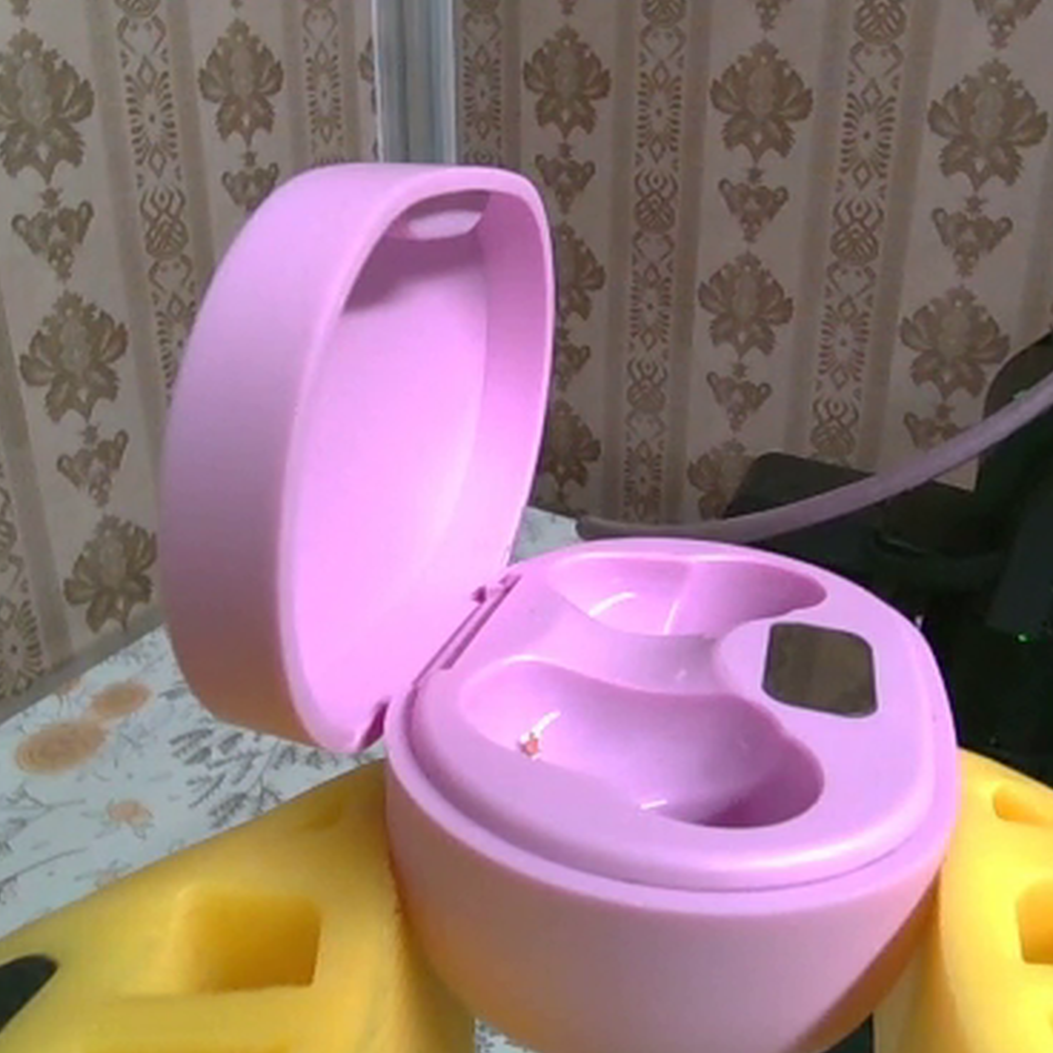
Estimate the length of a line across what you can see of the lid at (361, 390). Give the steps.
True size ≈ 4.4 cm
Endpoints: (293, 735), (407, 166)
Size in the image = sqrt((407 - 293)^2 + (735 - 166)^2) = 580 px
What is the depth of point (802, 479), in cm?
36.6
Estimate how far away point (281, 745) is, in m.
0.562
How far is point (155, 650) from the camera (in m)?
0.631
